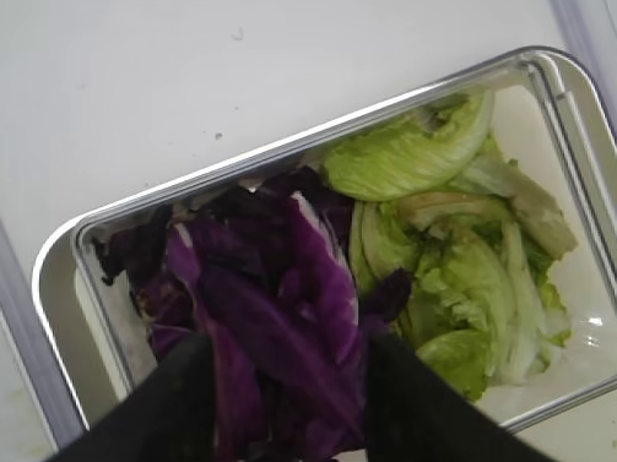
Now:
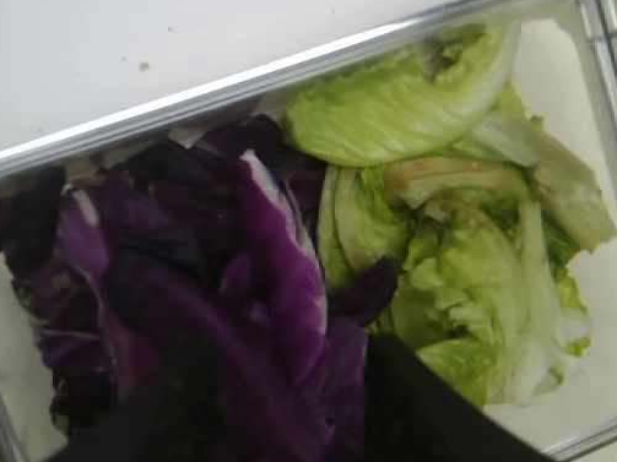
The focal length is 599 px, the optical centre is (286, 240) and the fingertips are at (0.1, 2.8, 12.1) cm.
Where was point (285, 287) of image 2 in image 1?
[326, 292]
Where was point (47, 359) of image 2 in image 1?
[154, 347]
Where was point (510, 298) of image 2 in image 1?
[499, 297]
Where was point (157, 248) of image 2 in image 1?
[233, 263]
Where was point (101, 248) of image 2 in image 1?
[194, 263]
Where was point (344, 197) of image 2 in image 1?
[368, 224]
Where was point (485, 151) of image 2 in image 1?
[474, 187]
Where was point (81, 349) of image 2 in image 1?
[179, 340]
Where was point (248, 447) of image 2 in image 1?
[303, 412]
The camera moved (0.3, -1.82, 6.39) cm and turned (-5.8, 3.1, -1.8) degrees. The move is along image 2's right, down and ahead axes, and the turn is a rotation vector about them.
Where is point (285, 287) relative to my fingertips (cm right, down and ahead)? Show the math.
Same point in image 1: (326, 292)
Lens distortion: small
Corrected for the turn = (326, 292) rotated by (5.8, -3.1, 1.8) degrees = (293, 232)
Shift in y = 232 − 287 = -55 px
Pixels from centre = 232 − 240 = -8 px
Depth = (focal length × move down − pixels from centre × move ahead) / shift = (599 × (-1.82) − (-8) × 6.39) / (-55) = (-1090.18 − (-51.12)) / (-55) = -1039.06 / (-55) = 18.9 cm
Right of the camera = (x − centre x) × depth / focal length = (285 − 286) × 18.9 / 599 = 0.0 cm
Down from the camera = (y − centre y) × depth / focal length = (287 − 240) × 18.9 / 599 = 1.5 cm
Offset = (right, down, depth) − fingertips = (0.0, 1.5, 18.9) − (0.1, 2.8, 12.1) = (-0.1, -1.3, 6.8) cm
Between the fingers? no
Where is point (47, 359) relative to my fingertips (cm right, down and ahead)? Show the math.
Same point in image 1: (154, 347)
Lens distortion: small
Corrected for the turn = (154, 347) rotated by (5.8, -3.1, 1.8) degrees = (119, 282)
Shift in y = 282 − 359 = -77 px
Pixels from centre = 282 − 240 = 42 px
Depth = (focal length × move down − pixels from centre × move ahead) / shift = (599 × (-1.82) − 42 × 6.39) / (-77) = (-1090.18 − 268.38) / (-77) = -1358.56 / (-77) = 17.6 cm
Right of the camera = (x − centre x) × depth / focal length = (47 − 286) × 17.6 / 599 = -7.0 cm
Down from the camera = (y − centre y) × depth / focal length = (359 − 240) × 17.6 / 599 = 3.5 cm
Offset = (right, down, depth) − fingertips = (-7.0, 3.5, 17.6) − (0.1, 2.8, 12.1) = (-7.1, 0.7, 5.5) cm
Between the fingers? no
